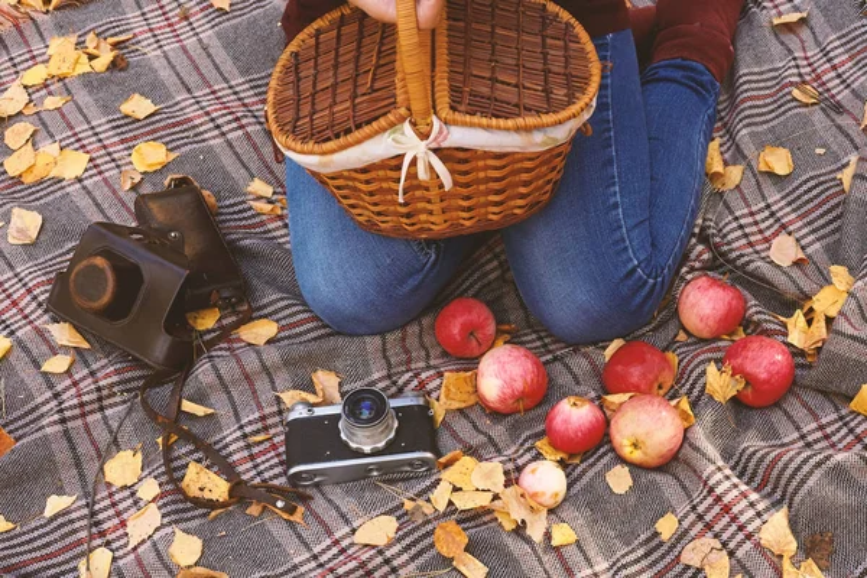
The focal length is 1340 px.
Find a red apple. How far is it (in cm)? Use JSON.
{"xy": [760, 369], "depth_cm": 127.3}
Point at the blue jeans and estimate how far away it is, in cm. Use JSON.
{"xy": [559, 243], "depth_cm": 134.9}
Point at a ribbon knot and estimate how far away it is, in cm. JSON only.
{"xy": [421, 153], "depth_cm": 107.8}
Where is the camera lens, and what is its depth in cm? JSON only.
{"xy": [367, 421], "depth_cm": 123.4}
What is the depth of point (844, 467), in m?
1.206
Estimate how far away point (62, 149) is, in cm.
154.0
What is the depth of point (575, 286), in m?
1.347
